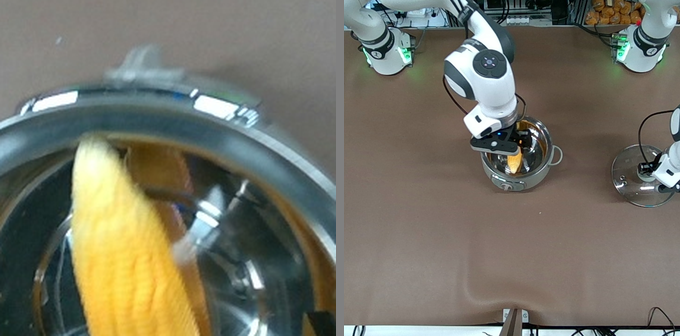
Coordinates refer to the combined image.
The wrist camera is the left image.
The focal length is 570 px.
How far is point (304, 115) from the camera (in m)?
0.342
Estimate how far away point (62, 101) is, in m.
0.193
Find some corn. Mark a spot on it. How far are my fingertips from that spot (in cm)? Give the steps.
Where the fingertips would meet: pixel (139, 321), depth ≈ 16.4 cm
Corn: pixel (137, 333), depth ≈ 19.2 cm
Ahead = object depth − fingertip depth = 19.2 − 16.4 = 2.8 cm
Right of the fingertips ≈ -0.3 cm
Down from the fingertips ≈ 1.4 cm
Straight-line distance = √(ahead² + right² + down²) = √(2.8² + (-0.3)² + 1.4²) = 3.1 cm
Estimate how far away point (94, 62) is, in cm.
36.0
